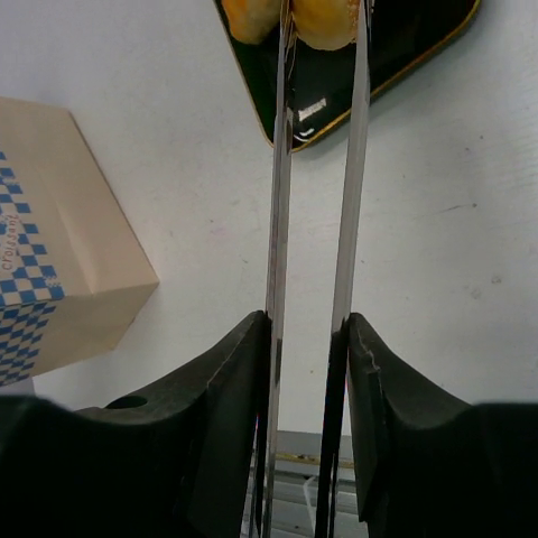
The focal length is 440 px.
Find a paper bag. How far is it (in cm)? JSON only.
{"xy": [62, 277], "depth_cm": 40.4}
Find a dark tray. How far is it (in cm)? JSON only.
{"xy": [408, 34], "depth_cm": 27.7}
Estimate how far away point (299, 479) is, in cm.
38.8
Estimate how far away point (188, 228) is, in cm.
44.1
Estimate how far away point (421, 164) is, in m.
0.290
